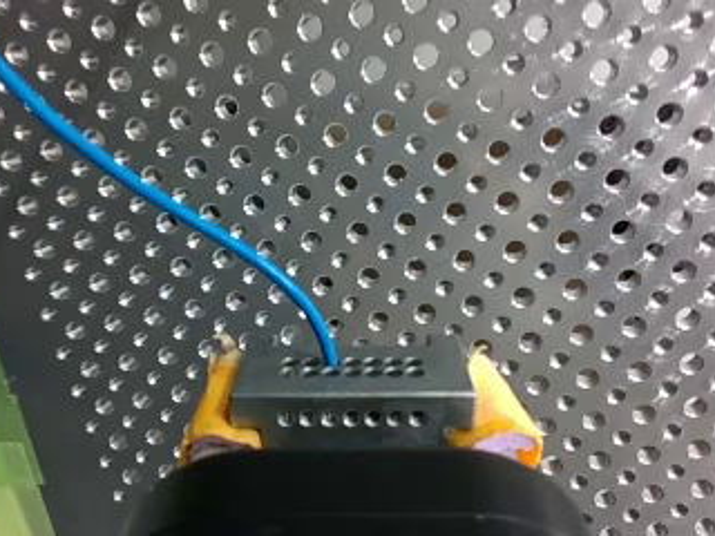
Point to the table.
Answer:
(590,224)

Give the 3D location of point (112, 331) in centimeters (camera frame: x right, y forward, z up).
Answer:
(-11.3, 30.7, -2.9)

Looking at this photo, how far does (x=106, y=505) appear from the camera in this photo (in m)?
0.339

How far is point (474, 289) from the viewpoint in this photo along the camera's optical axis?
0.910ft

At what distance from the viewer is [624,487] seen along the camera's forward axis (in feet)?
0.973

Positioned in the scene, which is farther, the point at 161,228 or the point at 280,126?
the point at 161,228

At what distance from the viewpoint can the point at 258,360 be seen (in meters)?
0.119

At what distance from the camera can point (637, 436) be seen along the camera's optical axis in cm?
28.8

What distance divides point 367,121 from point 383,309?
0.256 ft

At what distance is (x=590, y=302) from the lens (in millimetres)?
273

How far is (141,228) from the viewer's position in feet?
0.948

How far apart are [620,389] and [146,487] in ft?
0.751

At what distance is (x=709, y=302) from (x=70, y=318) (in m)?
0.273

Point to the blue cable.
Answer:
(144, 190)

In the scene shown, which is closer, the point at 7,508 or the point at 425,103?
the point at 425,103

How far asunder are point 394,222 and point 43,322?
0.171 metres

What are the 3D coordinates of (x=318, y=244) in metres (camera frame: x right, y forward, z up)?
(-0.017, 0.285, 0.010)

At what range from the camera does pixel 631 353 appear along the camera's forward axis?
278mm

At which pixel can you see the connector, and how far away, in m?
(351, 396), 0.108 m
